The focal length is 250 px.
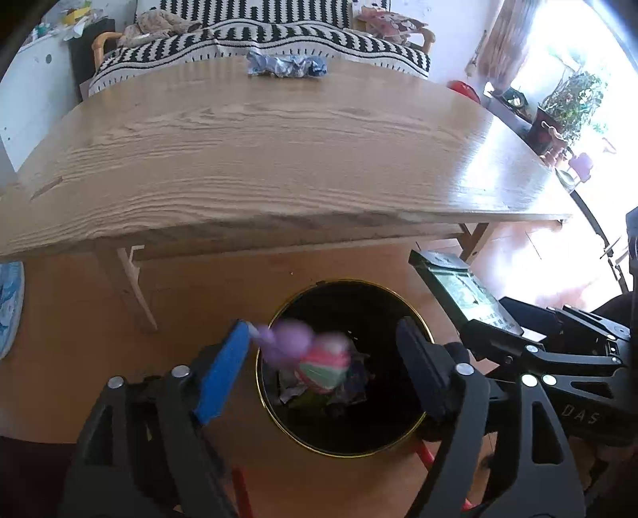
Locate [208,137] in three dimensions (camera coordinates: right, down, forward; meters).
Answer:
(-0.103, -0.112, 0.190)

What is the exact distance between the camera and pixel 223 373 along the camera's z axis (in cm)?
8.2

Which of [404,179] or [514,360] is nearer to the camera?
[514,360]

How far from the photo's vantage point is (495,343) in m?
0.10

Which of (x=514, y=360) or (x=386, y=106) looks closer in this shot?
(x=514, y=360)

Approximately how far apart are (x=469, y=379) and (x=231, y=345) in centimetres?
9.3

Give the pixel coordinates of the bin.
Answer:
(279, 414)

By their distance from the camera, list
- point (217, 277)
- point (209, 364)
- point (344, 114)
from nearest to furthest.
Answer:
1. point (209, 364)
2. point (344, 114)
3. point (217, 277)

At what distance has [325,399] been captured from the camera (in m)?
0.41

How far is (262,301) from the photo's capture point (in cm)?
58.0

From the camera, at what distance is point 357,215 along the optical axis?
16.5cm

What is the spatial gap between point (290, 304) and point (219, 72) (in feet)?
1.38

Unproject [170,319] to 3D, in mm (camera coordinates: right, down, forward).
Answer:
(-369, 151, 507)

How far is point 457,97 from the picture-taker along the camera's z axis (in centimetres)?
49.0

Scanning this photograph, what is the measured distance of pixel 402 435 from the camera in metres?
0.24

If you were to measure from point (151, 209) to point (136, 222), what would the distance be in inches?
0.56

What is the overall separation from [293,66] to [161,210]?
0.32 m

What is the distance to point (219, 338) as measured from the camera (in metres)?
0.51
